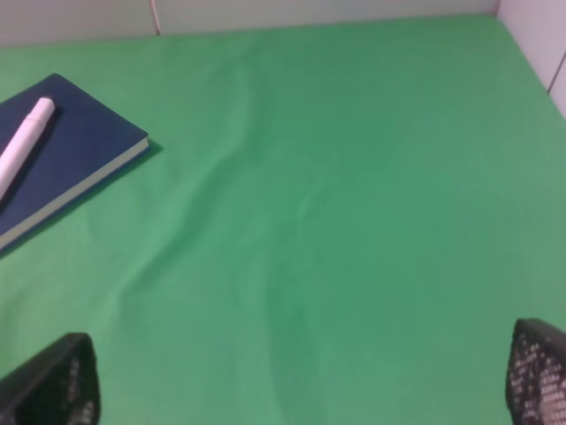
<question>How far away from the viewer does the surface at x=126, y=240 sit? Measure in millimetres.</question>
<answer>448 mm</answer>
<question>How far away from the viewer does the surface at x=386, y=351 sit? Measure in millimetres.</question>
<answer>367 mm</answer>
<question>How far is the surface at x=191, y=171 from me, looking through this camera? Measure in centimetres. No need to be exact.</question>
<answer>50 cm</answer>
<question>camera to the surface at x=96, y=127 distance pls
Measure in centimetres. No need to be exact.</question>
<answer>51 cm</answer>
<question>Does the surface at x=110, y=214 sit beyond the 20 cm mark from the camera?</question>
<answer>Yes</answer>
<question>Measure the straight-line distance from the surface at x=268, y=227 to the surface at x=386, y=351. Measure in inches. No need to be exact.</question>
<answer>6 in</answer>
